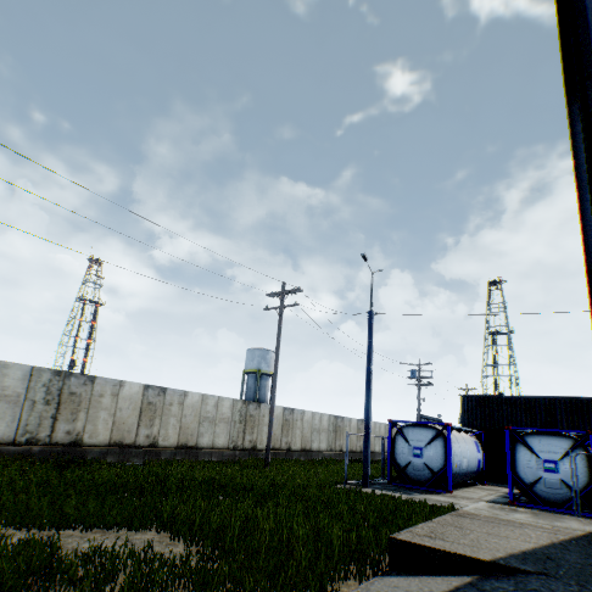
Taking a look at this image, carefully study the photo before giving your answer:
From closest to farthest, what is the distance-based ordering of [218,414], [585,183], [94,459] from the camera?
[585,183]
[94,459]
[218,414]

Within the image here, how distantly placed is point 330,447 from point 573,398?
17412 mm

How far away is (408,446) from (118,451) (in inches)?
527

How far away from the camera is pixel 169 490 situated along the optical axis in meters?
10.6

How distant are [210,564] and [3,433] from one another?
1205 centimetres

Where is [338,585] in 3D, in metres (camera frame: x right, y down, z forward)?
(0.64, 4.51, 5.69)

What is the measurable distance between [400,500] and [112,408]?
12.5 m

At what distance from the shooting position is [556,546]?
666 centimetres

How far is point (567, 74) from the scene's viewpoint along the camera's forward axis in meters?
10.8

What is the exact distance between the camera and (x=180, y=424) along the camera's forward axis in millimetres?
19501

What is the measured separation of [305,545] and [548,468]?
43.0 feet

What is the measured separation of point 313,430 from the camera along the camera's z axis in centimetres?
2896

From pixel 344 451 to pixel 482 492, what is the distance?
50.2 ft

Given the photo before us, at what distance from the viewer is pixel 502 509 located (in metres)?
10.2

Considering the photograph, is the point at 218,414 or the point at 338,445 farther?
the point at 338,445

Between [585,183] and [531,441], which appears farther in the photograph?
[531,441]

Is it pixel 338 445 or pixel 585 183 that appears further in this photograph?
pixel 338 445

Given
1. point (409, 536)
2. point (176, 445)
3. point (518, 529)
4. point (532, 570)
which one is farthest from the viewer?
point (176, 445)

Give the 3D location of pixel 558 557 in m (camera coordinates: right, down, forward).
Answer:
(4.13, 4.16, 5.95)

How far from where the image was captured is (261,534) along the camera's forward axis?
6.75 meters

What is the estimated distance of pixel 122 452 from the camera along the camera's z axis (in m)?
16.7

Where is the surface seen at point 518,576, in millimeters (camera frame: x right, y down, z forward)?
(2975, 3803, 5030)

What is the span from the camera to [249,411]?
23668 mm
